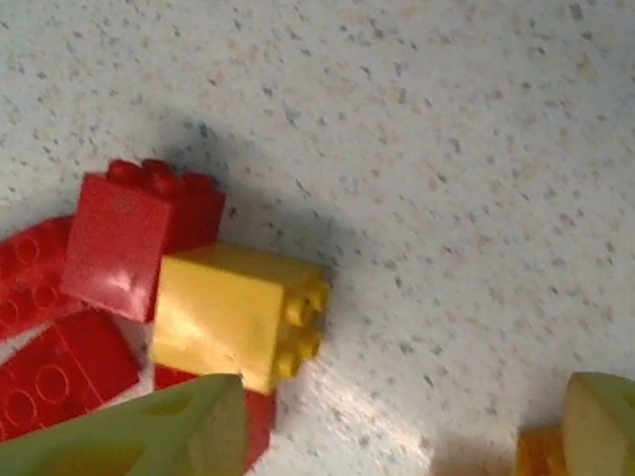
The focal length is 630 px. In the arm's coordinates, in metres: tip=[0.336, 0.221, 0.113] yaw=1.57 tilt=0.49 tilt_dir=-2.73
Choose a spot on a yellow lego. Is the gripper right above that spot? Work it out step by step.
Yellow lego: at (235, 315)
Going straight down, the gripper lands at: (472, 283)
Gap right in the picture ≈ -0.062 m
Gap up in the picture ≈ -0.006 m
Picture right, in the arm's axes = (cos(yaw), sin(yaw)) = (cos(1.57), sin(1.57)) = (0.001, 1.000)
Picture up, in the arm's axes = (-sin(yaw), cos(yaw)) = (-1.000, 0.001)
Move = gap right · picture right + gap up · picture up = -0.062 · (0.001, 1.000) + (-0.006) · (-1.000, 0.001) = (0.006, -0.062) m
New position = tip + move = (0.336, 0.221) + (0.006, -0.062) = (0.342, 0.159) m
Distance to move = √(0.006² + (-0.062)²) = 0.062 m
Lined up (within 0.02 m)? 0.062 ≥ 0.02, so no
